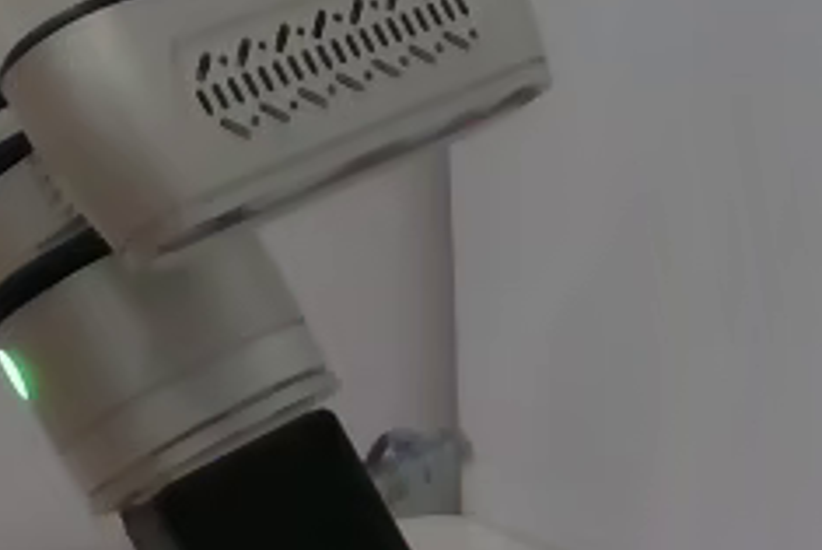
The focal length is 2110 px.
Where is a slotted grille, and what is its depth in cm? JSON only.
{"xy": [309, 61], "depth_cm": 41.6}
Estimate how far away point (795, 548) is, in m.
0.884
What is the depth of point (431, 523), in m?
1.101
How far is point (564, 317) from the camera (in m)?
1.007
